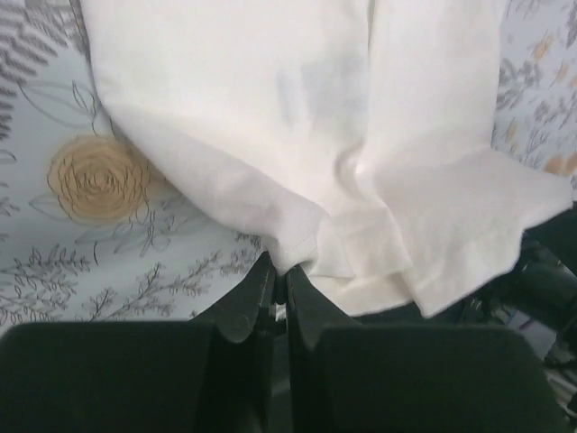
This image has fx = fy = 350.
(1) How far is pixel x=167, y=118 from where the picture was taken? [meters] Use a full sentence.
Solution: The estimated depth of pixel x=167, y=118 from the camera is 0.152 meters.
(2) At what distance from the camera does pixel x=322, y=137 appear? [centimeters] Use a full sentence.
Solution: From the viewpoint of this photo, pixel x=322, y=137 is 19.8 centimeters away.
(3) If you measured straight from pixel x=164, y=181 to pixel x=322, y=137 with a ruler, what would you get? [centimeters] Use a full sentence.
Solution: The vector from pixel x=164, y=181 to pixel x=322, y=137 has a length of 8.9 centimeters.
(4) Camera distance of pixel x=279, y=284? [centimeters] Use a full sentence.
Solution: The depth of pixel x=279, y=284 is 12.7 centimeters.
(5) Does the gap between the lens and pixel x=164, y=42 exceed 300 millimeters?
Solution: No
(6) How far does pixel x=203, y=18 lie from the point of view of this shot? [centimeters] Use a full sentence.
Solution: The estimated depth of pixel x=203, y=18 from the camera is 14.7 centimeters.
